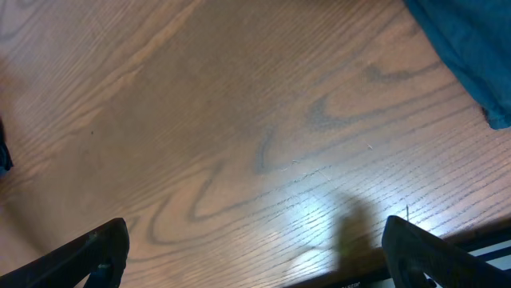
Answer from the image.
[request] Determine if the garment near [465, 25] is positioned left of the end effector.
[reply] no
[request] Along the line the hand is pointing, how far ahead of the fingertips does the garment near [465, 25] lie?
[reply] 7.2 inches
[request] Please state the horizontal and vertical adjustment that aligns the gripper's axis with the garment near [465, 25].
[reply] 7.5 inches to the right, then 2.8 inches up
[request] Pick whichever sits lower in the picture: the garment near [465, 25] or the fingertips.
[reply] the fingertips
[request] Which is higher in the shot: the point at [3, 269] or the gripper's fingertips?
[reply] the gripper's fingertips
